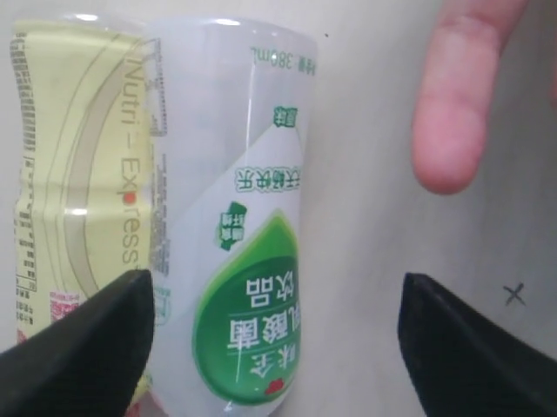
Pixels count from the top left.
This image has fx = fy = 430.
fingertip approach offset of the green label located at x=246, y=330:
2 centimetres
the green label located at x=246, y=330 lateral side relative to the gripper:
left
